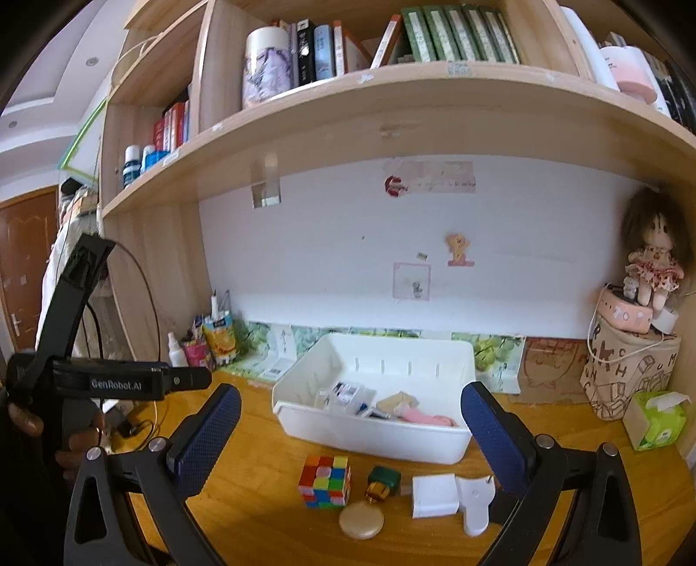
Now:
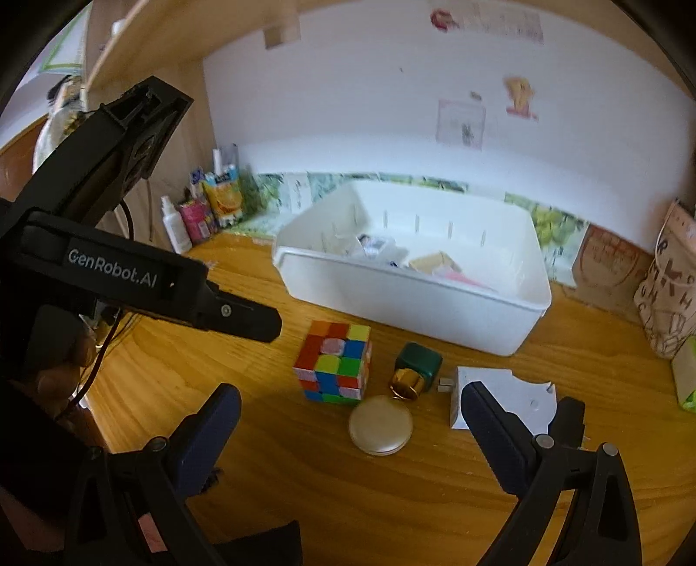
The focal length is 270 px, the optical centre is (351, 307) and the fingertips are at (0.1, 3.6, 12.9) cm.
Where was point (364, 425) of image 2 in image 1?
[350, 521]
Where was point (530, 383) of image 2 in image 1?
[471, 480]
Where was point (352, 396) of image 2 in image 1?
[339, 503]
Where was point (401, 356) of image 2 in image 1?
[371, 474]
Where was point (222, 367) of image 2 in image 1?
[238, 486]
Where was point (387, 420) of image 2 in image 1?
[365, 517]
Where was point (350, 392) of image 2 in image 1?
[338, 500]
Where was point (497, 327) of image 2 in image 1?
[440, 447]
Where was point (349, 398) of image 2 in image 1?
[338, 504]
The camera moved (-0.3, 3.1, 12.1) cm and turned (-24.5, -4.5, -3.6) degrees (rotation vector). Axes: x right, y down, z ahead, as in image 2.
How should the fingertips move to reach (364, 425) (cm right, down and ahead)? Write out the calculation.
Same point in image 1: (350, 521)
Lens distortion: too large to triangulate
Depth ≈ 21.1 cm
Right of the camera ≈ 1.1 cm
Down from the camera ≈ 9.9 cm
Offset = (right, down, depth) - fingertips = (1.1, 9.9, 21.1) - (0.1, 3.6, 12.9) = (1.0, 6.3, 8.2) cm
Is that point where the fingertips would close? no
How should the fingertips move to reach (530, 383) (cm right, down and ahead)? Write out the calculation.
Same point in image 1: (471, 480)
Lens distortion: too large to triangulate
Depth ≈ 21.1 cm
Right of the camera ≈ 17.2 cm
Down from the camera ≈ 7.4 cm
Offset = (right, down, depth) - fingertips = (17.2, 7.4, 21.1) - (0.1, 3.6, 12.9) = (17.1, 3.8, 8.2) cm
Is that point where the fingertips would close? no
